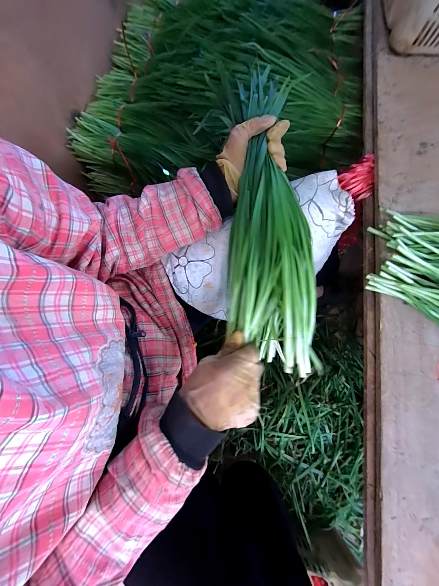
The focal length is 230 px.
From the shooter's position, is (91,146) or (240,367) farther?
(91,146)

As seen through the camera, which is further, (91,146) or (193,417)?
(91,146)

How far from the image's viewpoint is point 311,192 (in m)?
0.32

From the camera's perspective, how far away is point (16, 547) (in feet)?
0.53

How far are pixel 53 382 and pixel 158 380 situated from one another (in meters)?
0.16

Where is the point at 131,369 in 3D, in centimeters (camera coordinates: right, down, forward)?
(-10.8, 9.3, 28.0)

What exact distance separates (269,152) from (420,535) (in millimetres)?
509

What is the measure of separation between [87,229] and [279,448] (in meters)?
0.54

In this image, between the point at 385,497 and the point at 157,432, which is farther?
the point at 385,497

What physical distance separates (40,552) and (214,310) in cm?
29.9

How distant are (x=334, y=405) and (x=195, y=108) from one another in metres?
0.77

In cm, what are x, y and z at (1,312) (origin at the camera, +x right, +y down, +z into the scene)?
(-15.4, 1.4, 16.3)

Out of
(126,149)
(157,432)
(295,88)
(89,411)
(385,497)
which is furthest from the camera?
(126,149)

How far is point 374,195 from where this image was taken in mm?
416

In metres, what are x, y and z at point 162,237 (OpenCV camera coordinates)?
(-0.077, -0.075, 0.313)

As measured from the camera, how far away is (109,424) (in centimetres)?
21.9

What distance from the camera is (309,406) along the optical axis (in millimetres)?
533

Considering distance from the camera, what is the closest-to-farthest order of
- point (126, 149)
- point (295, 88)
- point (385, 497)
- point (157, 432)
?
point (157, 432) → point (385, 497) → point (295, 88) → point (126, 149)

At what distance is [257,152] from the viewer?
30.5cm

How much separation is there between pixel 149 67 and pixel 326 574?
120.7cm

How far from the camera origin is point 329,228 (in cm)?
33.4

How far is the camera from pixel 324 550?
1.612 ft

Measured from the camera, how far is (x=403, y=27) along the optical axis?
0.45 meters
